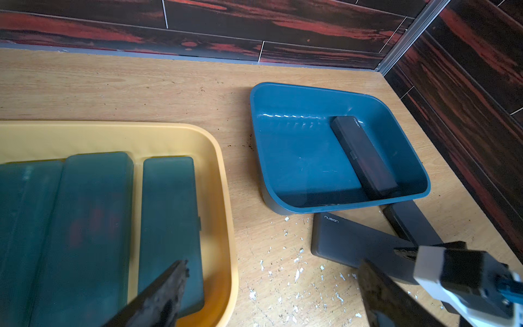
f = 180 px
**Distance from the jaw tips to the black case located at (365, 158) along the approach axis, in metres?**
Looks like 0.305 metres.

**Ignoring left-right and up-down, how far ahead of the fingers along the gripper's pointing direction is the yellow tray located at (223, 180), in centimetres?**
14.7 centimetres more.

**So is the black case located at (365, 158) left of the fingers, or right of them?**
It's right for the black case located at (365, 158).

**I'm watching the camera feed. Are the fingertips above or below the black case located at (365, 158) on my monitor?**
In the image, the fingertips are below the black case located at (365, 158).

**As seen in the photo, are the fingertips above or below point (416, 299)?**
In the photo, the fingertips are above point (416, 299).

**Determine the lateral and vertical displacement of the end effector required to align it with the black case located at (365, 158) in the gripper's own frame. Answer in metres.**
To line the gripper up with the black case located at (365, 158) in its own frame, it should move 0.216 metres right and 0.082 metres down.

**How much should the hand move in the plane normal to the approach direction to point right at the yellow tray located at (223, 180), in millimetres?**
The in-plane displacement from the gripper axis to the yellow tray located at (223, 180) amounts to 58 millimetres left and 40 millimetres down.

